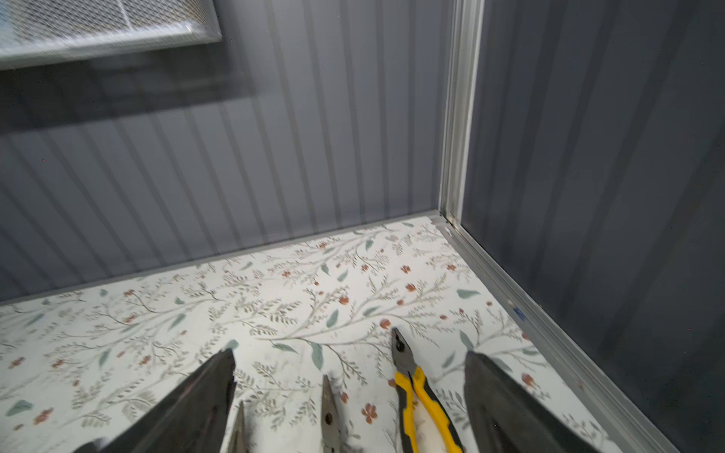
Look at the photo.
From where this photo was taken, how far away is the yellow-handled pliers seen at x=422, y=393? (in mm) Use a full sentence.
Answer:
The z-distance from the camera to the yellow-handled pliers seen at x=422, y=393 is 263 millimetres.
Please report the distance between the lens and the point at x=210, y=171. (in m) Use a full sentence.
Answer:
Along the camera's viewing axis, the point at x=210, y=171 is 0.500 metres out.
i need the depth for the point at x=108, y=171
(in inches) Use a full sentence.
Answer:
The point at x=108, y=171 is at a depth of 18.5 inches.
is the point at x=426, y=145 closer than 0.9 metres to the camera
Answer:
Yep
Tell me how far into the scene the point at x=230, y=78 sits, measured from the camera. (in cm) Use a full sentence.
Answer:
The estimated depth of the point at x=230, y=78 from the camera is 43.3 centimetres.
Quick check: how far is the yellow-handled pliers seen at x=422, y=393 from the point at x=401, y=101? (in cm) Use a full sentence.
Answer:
The straight-line distance between the yellow-handled pliers seen at x=422, y=393 and the point at x=401, y=101 is 45.0 centimetres.
